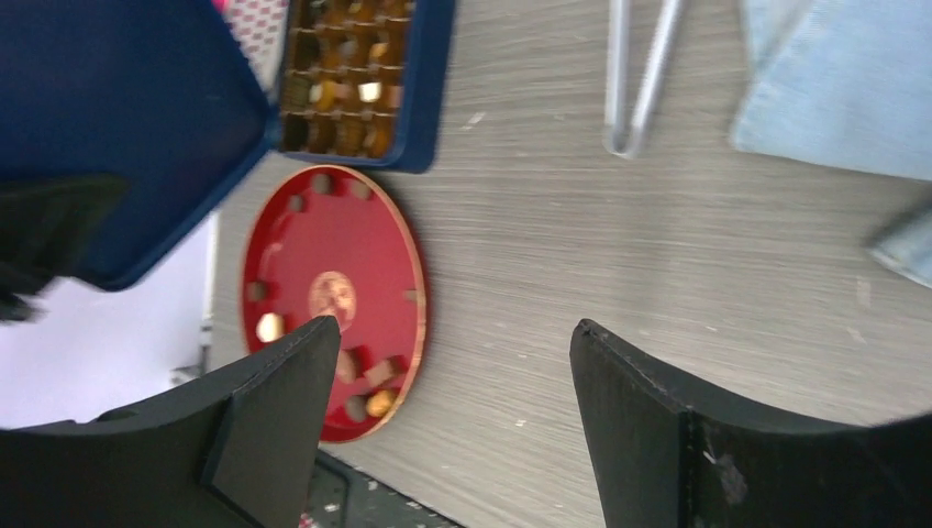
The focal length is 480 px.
If the wrist camera were remounted upside down, on which side of the dark blue lid @ (x=134, y=101) would the gripper show up in its photos, right or left?
=> left
Poking the denim cloth @ (x=836, y=109) so it moves away from the image's vertical centre line: right or left side?
=> left
Relative to the dark blue lid @ (x=134, y=101), is a rightward gripper move in the camera view a move away from or toward it?
=> away from
